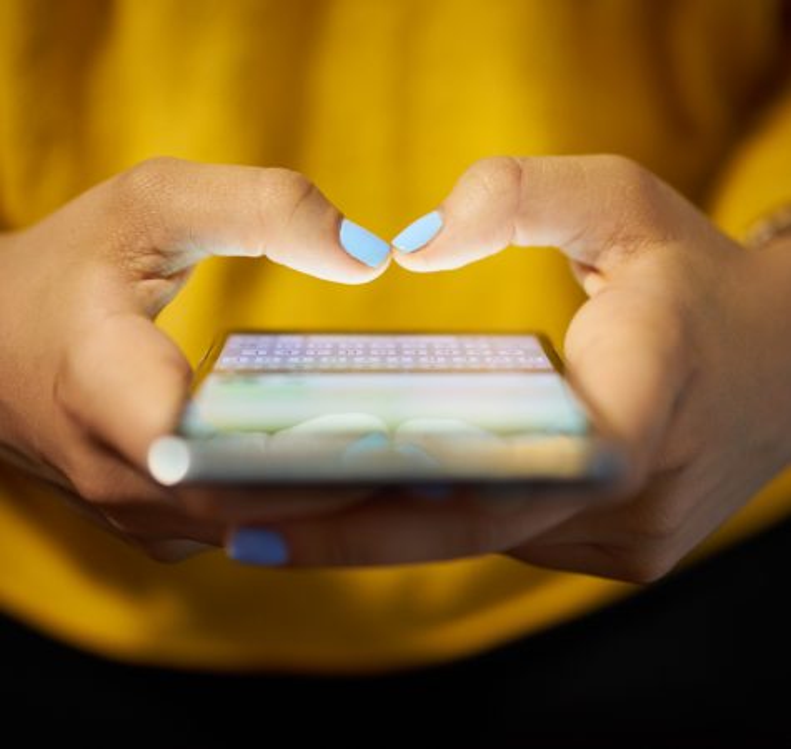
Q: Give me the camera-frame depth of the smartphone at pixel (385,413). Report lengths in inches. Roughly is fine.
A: 9 in from the camera.
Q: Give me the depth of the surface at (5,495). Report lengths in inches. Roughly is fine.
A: 12 in from the camera.
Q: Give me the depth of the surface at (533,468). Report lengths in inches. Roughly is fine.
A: 8 in from the camera.
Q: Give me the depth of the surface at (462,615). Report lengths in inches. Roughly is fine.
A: 13 in from the camera.
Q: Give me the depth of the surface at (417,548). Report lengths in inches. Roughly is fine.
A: 8 in from the camera.
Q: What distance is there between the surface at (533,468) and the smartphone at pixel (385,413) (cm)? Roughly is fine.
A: It comes to 4 cm.
